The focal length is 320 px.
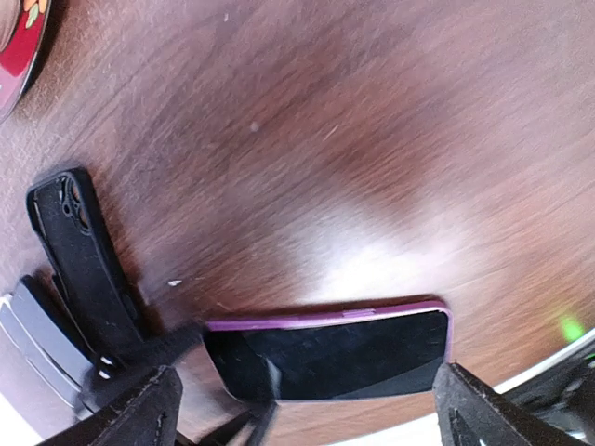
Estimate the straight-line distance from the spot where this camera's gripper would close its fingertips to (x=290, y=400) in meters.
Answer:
0.13

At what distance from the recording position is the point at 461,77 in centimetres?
12.0

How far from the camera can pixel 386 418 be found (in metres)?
0.20

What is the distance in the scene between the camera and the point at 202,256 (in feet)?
0.56

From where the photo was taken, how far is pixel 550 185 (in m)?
0.13

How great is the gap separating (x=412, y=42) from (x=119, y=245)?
0.20m

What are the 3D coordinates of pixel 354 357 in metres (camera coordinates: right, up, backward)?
(0.031, -0.081, -0.174)

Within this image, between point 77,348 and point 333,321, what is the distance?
0.22m

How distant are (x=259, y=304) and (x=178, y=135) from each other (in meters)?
0.10

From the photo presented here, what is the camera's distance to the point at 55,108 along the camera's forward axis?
155 mm

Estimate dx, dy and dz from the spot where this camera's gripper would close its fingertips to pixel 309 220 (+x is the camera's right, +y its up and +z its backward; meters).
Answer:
(0.002, 0.055, -0.062)

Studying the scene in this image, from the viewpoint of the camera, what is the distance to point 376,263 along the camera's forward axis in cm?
15.6

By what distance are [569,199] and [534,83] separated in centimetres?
6.5

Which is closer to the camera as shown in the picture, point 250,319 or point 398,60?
point 398,60

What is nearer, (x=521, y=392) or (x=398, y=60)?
(x=398, y=60)

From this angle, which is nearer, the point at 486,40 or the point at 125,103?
the point at 486,40

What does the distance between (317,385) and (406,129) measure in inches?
6.36

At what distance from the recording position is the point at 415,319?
16.0cm

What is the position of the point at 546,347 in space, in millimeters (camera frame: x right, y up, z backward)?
(165, -86, -157)

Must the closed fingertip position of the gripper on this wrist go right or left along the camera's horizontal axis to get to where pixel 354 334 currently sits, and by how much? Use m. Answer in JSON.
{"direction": "right", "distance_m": 0.028}

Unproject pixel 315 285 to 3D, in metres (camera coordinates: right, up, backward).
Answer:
(0.007, -0.034, -0.165)

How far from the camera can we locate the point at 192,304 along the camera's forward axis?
0.18 metres

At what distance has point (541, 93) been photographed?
0.11m

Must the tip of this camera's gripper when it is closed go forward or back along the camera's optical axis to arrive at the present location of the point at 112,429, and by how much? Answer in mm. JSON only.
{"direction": "back", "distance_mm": 36}

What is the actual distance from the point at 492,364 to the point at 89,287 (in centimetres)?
28.8
